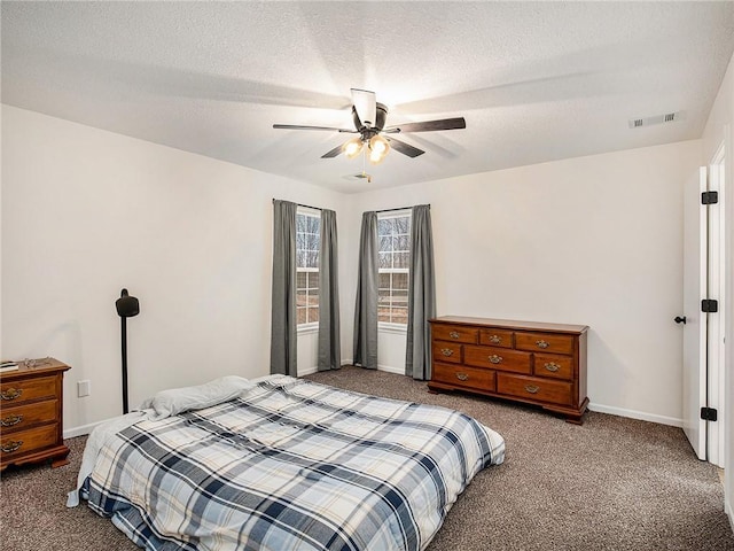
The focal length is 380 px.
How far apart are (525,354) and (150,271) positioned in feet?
12.3

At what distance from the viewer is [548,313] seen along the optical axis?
422 cm

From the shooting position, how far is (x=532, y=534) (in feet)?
6.59

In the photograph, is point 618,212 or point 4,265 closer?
point 4,265

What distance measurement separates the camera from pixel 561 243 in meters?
4.14

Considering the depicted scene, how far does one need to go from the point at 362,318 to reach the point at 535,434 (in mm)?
2813

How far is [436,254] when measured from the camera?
504cm

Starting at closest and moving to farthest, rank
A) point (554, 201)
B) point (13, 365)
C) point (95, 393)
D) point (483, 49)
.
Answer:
point (483, 49) → point (13, 365) → point (95, 393) → point (554, 201)

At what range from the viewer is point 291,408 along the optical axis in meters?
2.65

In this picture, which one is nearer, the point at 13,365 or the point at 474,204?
the point at 13,365

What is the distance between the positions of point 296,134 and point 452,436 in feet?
8.99

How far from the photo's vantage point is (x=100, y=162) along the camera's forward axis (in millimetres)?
3312

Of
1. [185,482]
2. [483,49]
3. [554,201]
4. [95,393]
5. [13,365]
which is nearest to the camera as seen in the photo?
[185,482]

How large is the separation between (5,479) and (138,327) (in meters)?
1.36

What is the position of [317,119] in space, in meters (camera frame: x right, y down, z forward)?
(-0.40, -1.26, 3.09)

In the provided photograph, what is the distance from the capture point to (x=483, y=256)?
4.68m

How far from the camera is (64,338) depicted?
312 cm

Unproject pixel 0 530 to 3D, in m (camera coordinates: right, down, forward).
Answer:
(-1.94, 1.35, 2.02)

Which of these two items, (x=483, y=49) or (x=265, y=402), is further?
(x=265, y=402)

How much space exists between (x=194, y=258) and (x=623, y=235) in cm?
435

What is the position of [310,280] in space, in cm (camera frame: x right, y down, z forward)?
(-80, 7, 539)

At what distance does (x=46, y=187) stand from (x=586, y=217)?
16.1 feet

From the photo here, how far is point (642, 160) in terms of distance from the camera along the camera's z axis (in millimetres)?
3676
